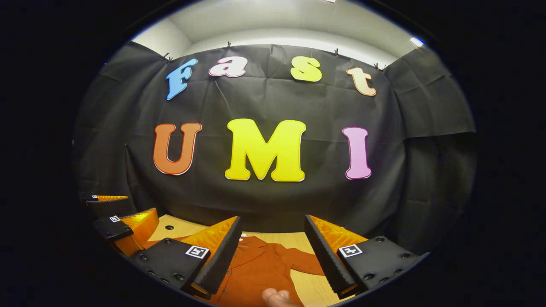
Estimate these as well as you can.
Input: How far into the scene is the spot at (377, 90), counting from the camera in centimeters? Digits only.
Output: 42.7
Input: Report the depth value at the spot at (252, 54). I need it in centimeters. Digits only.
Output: 33.4
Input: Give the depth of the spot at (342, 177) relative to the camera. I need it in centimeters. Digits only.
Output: 44.1
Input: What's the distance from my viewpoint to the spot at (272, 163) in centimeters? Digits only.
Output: 41.8
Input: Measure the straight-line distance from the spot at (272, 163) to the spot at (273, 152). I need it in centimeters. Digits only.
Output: 4.0
